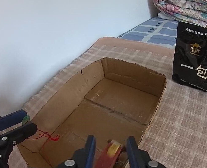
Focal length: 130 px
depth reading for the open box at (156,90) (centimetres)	25
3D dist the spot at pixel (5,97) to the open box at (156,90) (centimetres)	41
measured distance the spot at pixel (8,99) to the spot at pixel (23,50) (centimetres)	15
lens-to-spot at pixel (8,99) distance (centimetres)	31
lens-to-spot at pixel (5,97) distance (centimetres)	30
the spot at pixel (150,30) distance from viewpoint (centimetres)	68
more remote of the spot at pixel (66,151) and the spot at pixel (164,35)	spot at pixel (164,35)
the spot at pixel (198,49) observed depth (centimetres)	22
